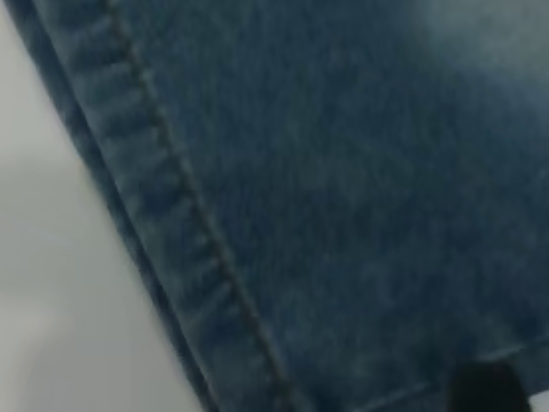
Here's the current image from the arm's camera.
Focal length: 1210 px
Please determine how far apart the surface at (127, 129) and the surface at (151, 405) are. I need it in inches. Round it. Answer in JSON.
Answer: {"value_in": 2}
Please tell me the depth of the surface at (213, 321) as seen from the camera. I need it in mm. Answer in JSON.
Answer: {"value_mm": 260}
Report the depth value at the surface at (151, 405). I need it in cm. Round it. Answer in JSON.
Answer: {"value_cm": 26}
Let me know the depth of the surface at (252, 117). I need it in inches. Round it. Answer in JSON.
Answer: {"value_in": 10}
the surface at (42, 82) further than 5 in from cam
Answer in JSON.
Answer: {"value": true}
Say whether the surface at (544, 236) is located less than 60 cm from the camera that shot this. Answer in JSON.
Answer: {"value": true}
